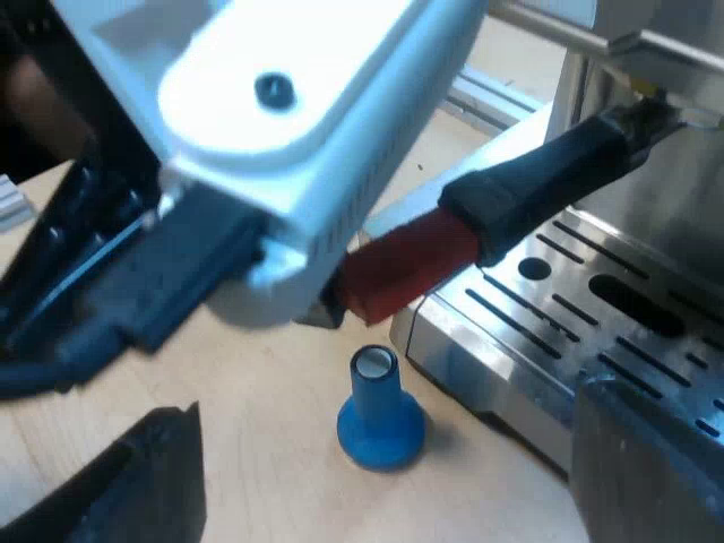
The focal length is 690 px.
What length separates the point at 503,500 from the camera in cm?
37.0

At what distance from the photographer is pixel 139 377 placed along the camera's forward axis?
44.0 centimetres

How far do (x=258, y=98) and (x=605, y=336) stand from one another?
28.1 cm

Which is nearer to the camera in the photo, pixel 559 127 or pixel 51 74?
pixel 51 74

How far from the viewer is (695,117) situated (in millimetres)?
260

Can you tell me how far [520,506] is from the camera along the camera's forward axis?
14.45 inches

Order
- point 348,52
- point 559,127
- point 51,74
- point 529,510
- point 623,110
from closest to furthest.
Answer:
point 348,52, point 51,74, point 623,110, point 529,510, point 559,127

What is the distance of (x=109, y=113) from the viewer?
16.7cm

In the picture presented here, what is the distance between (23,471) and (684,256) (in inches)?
15.65

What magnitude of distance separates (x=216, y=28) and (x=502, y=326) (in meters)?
0.268

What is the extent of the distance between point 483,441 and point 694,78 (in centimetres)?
23.8

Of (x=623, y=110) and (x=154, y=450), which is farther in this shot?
(x=623, y=110)

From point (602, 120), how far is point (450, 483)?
0.692 feet

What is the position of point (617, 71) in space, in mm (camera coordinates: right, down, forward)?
(85, -74, 242)

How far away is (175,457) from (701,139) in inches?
13.02

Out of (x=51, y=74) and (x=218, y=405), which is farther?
(x=218, y=405)

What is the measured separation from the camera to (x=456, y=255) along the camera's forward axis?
230 millimetres

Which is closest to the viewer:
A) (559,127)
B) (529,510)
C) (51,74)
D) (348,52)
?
(348,52)

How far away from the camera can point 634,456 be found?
0.299 ft

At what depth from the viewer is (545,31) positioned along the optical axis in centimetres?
24.6

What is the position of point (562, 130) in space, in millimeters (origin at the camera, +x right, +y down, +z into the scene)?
(113, -91, 412)

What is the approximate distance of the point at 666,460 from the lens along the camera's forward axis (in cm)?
8.2

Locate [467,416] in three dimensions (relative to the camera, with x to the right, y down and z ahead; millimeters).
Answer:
(56, 78, 405)
